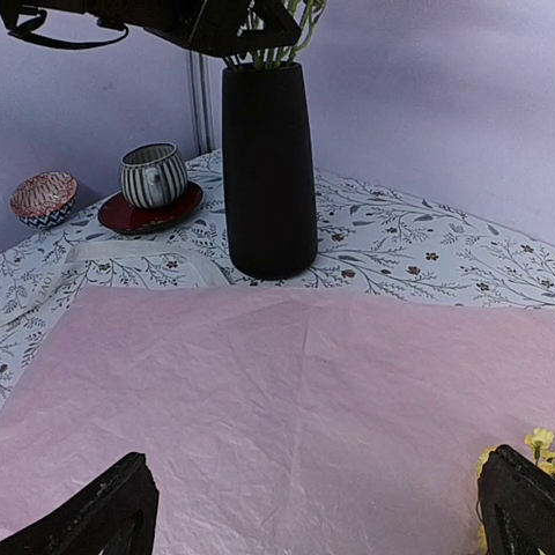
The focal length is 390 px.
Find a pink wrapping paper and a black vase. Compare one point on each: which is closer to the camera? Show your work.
Pink wrapping paper: pixel (304, 422), depth ≈ 27.7 cm
Black vase: pixel (268, 158), depth ≈ 33.9 cm
Comparison: 27.7 < 33.9
Answer: pink wrapping paper
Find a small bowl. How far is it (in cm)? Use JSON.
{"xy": [42, 201], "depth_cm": 53.8}
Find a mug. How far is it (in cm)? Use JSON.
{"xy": [153, 170], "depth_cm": 47.3}
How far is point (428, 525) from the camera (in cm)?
20.9
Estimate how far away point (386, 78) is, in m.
0.508
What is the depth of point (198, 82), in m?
0.700
